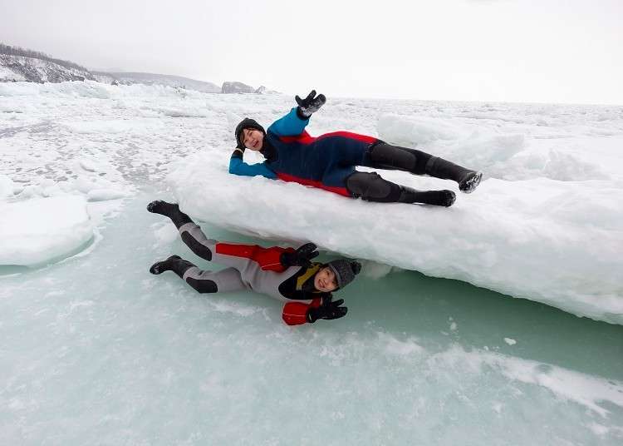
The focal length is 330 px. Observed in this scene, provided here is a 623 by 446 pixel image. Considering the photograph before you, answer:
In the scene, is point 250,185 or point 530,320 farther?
point 250,185

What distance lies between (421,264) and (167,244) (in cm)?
199

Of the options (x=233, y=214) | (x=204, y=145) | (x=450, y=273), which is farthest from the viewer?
(x=204, y=145)

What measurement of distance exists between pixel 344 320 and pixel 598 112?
19.4 m

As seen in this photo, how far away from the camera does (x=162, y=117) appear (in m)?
10.8

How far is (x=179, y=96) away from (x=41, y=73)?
45.0 metres

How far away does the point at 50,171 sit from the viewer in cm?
417

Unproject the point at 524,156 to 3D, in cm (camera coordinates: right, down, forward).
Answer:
(258, -81, 396)

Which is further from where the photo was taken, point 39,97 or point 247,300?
point 39,97

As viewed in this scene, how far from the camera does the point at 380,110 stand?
15.9m

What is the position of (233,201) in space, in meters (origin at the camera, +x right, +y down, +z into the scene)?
(-0.52, -0.14, 2.16)

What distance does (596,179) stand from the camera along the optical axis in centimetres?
272

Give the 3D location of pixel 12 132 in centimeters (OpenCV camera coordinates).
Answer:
(-606, -183, 664)

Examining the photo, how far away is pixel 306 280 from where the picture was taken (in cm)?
186

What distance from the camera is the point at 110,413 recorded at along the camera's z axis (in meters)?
1.34

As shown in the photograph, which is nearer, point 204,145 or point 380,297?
point 380,297

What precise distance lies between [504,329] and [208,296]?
173 cm

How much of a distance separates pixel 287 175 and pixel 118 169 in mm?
3494

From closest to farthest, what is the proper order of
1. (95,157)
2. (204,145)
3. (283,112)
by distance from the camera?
1. (95,157)
2. (204,145)
3. (283,112)

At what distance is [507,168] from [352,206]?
9.73 feet

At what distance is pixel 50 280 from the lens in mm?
2184

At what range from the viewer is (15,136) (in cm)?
620

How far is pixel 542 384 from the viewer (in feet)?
4.85
